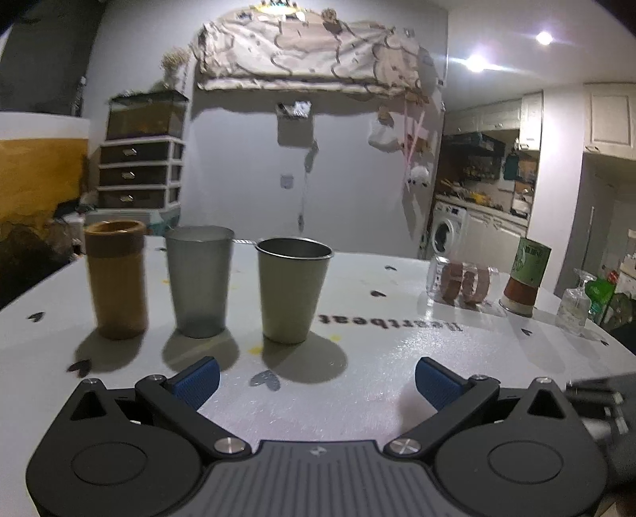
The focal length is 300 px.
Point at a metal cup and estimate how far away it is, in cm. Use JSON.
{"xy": [292, 264], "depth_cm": 28.1}
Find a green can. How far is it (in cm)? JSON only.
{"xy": [531, 261], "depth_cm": 45.7}
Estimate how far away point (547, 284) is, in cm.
154.3
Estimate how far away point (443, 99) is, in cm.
110.3
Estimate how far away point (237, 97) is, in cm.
103.5
